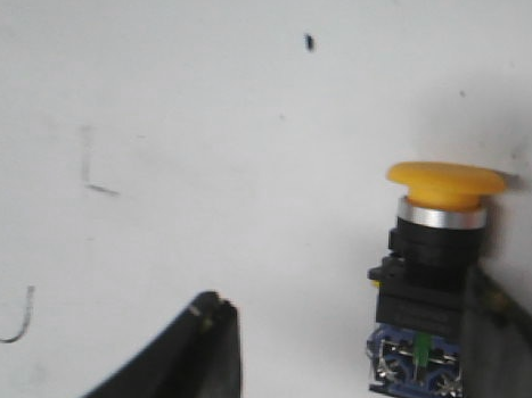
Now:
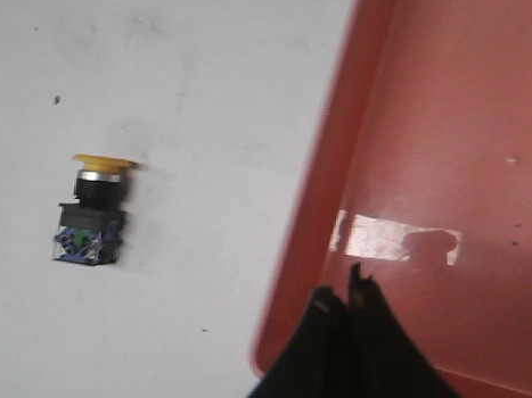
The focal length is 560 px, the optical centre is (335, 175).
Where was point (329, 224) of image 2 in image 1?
out of view
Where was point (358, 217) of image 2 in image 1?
out of view
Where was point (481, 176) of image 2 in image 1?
out of view
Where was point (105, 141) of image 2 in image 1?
[425, 127]
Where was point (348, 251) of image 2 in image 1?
out of view
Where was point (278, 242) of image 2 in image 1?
out of view
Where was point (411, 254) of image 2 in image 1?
out of view
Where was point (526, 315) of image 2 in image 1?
out of view
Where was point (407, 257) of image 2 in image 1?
out of view
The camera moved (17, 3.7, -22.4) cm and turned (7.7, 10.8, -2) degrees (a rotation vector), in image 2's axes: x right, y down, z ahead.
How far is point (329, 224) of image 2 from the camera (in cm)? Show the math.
In image 1: out of view, so can't triangulate
Depth by eye ≈ 38.0 cm
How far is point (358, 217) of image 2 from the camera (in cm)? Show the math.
In image 1: out of view, so can't triangulate
Depth by eye ≈ 39.4 cm
